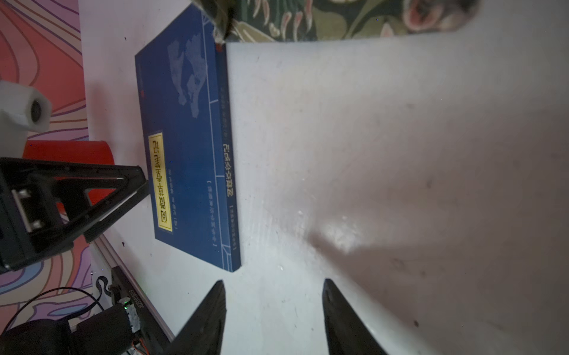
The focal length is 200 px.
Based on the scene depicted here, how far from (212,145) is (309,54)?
0.087 meters

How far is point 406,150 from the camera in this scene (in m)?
0.086

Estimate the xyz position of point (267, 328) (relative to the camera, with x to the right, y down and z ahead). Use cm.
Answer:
(-1.3, 10.1, 14.3)

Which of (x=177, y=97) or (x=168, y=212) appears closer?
(x=177, y=97)

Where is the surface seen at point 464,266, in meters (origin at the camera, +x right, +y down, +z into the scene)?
(0.069, 0.032, 0.080)

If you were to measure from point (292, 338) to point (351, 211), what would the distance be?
0.092m

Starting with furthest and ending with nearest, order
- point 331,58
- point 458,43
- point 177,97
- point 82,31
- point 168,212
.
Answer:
point 82,31
point 168,212
point 177,97
point 331,58
point 458,43

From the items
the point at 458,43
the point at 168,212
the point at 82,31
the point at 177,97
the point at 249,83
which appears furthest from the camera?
the point at 82,31

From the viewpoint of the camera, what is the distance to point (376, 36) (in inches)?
3.31

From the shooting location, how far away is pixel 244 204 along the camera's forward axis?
0.143 m

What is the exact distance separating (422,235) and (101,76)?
43.6cm

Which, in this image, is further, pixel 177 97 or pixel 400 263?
pixel 177 97

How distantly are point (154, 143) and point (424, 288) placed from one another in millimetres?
240

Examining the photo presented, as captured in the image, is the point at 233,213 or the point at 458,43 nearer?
the point at 458,43

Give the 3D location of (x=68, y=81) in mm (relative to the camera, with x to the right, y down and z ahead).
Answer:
(-436, -180, 380)

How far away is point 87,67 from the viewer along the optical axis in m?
0.333

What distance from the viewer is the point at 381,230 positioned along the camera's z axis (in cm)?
9.5

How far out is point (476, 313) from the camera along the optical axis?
0.080m

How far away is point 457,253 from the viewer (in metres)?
0.081

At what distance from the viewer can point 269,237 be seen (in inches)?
5.25

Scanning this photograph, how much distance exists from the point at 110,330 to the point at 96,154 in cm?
23.6

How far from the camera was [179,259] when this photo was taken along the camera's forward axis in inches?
8.23

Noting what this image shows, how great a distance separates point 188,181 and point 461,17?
7.27 inches
